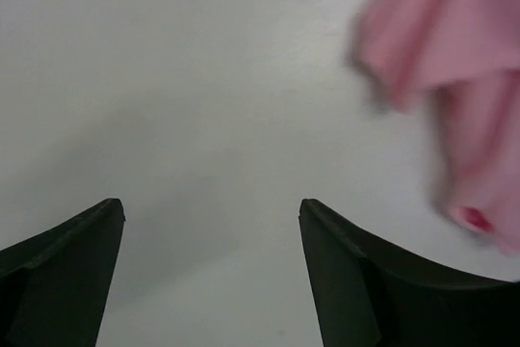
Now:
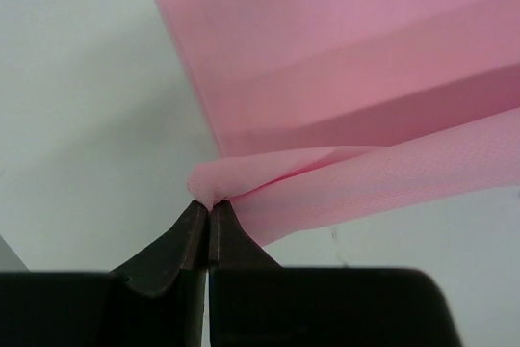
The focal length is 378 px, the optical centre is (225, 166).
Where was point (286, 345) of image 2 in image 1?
on the gripper
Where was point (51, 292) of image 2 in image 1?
on the gripper
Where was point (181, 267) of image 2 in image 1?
on the gripper
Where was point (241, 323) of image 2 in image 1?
on the gripper
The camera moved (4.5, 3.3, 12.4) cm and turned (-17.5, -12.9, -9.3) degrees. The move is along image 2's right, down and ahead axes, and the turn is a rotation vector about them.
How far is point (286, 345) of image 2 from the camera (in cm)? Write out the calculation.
Match in image 1: it moves with the camera, so can't triangulate
Depth ≈ 3.0 cm
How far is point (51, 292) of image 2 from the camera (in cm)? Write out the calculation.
Match in image 1: it moves with the camera, so can't triangulate
Depth ≈ 3.3 cm
